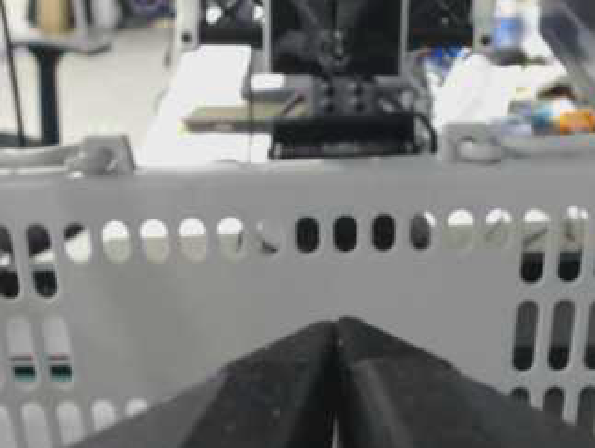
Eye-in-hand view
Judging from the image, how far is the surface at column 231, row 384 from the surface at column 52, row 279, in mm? 295 mm
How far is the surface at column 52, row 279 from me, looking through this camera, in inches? 16.0 in
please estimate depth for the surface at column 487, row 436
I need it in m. 0.102 m
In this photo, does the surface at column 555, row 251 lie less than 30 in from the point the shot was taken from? Yes
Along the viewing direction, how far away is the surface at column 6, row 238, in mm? 403 mm
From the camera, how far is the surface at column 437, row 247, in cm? 42.0 cm
